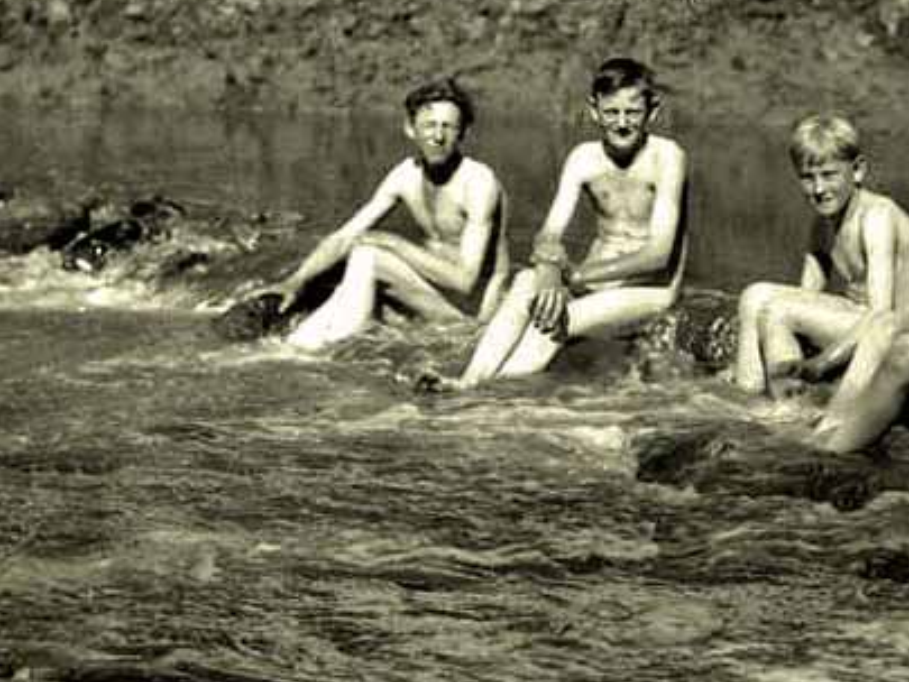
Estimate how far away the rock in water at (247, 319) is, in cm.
1164.8
